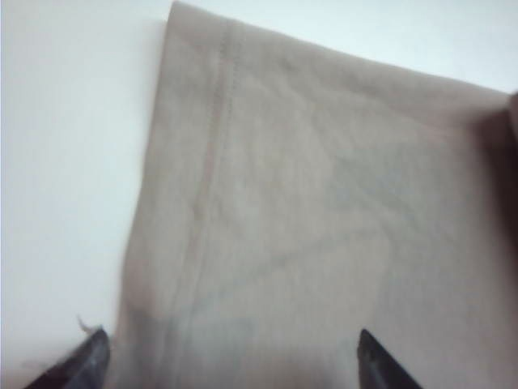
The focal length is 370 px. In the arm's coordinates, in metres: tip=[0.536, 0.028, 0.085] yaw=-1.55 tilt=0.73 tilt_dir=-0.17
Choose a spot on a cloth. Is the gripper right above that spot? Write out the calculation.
Cloth: at (328, 196)
Where the gripper would land: (221, 325)
Offset right in the picture ~ 0.038 m
Offset up in the picture ~ 0.047 m
Picture right, in the arm's axes = (cos(yaw), sin(yaw)) = (cos(-1.55), sin(-1.55)) = (0.021, -1.000)
Picture up, in the arm's axes = (-sin(yaw), cos(yaw)) = (1.000, 0.021)
Move = offset right * picture right + offset up * picture up = 0.038 * (0.021, -1.000) + 0.047 * (1.000, 0.021) = (0.048, -0.037) m
New position = tip + move = (0.536, 0.028) + (0.048, -0.037) = (0.584, -0.009) m
Length of the move = sqrt(0.048**2 + (-0.037)**2) = 0.061 m
Lined up (within 0.02 m)? 0.061 >= 0.02, so no
